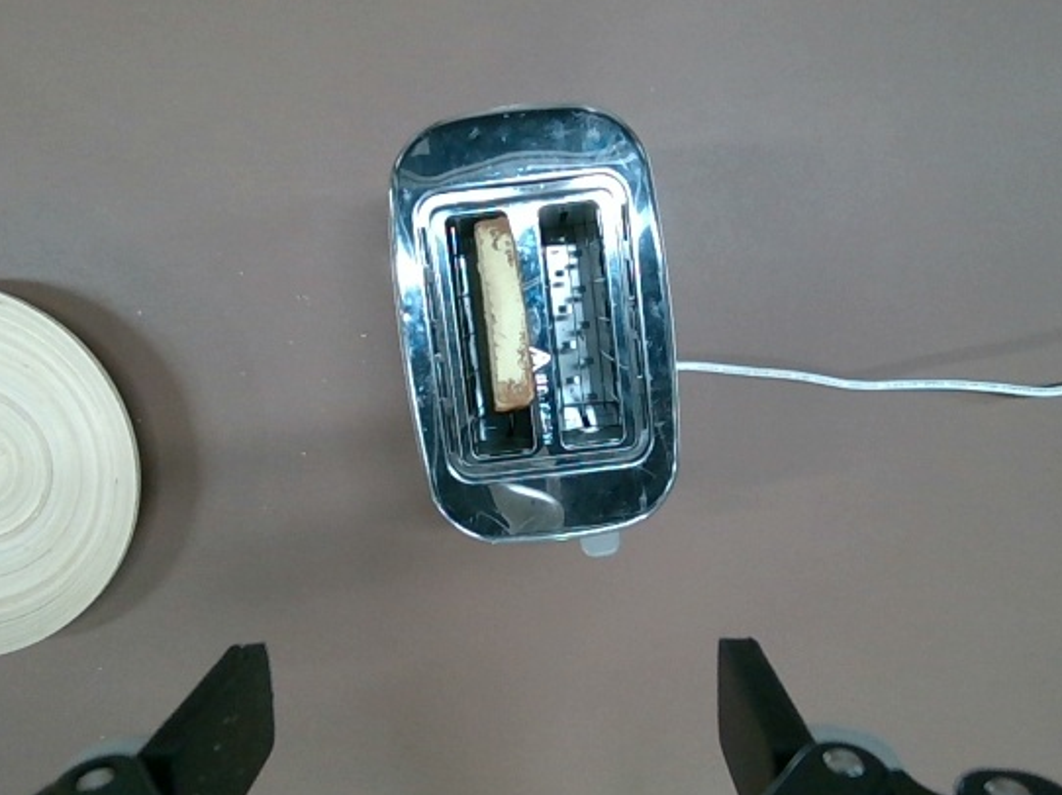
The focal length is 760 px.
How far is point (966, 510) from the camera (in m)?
0.627
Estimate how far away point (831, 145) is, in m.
0.594
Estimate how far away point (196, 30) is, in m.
0.585
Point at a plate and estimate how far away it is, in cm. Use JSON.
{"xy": [24, 439], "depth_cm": 60.5}
